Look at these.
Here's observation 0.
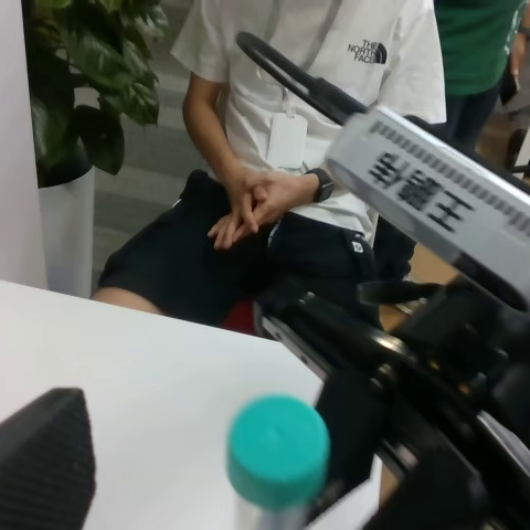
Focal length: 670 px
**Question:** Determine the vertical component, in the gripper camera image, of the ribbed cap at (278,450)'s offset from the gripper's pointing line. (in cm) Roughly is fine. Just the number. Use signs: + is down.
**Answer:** 1

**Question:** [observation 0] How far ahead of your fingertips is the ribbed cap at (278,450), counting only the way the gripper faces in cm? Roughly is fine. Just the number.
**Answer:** 1

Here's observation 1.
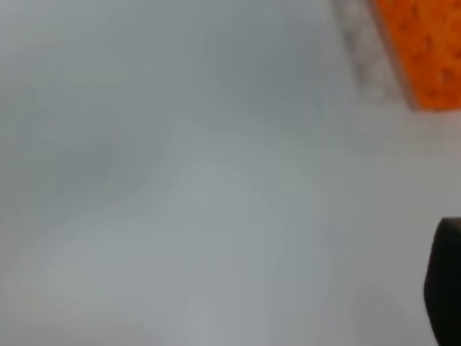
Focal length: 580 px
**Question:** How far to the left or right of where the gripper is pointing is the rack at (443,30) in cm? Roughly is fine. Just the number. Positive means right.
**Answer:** 18

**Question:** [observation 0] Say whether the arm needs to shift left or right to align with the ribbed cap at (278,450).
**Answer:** left

